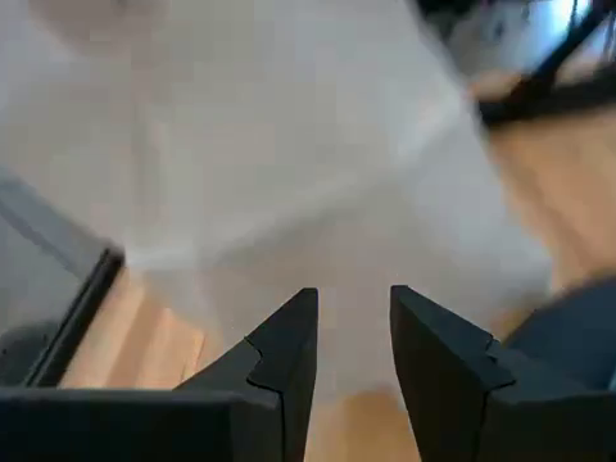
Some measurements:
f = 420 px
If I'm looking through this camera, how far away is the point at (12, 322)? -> The depth of the point at (12, 322) is 179.1 centimetres.
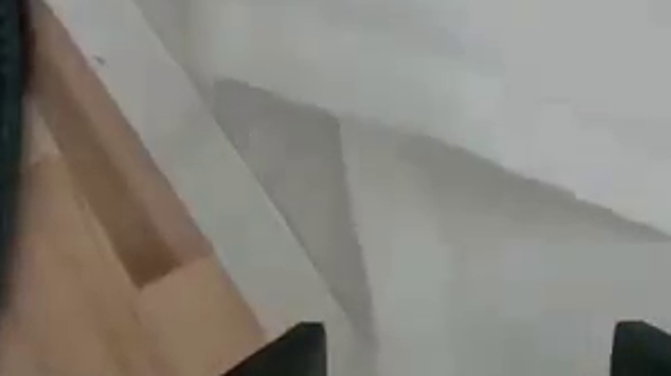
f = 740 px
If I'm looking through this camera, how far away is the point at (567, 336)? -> The depth of the point at (567, 336) is 14.9 centimetres.
